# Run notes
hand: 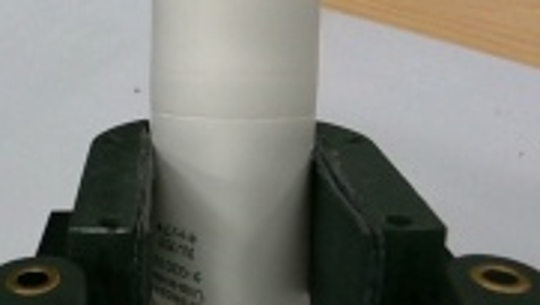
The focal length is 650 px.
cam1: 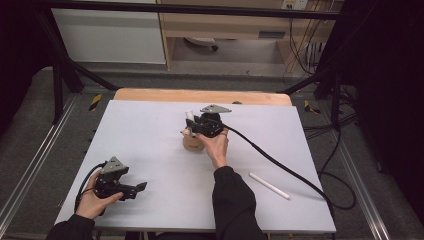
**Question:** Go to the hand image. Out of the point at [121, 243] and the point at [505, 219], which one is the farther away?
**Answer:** the point at [505, 219]

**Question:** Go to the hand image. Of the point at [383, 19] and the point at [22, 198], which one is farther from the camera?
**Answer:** the point at [383, 19]

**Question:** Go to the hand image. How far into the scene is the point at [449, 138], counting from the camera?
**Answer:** 25.5 cm

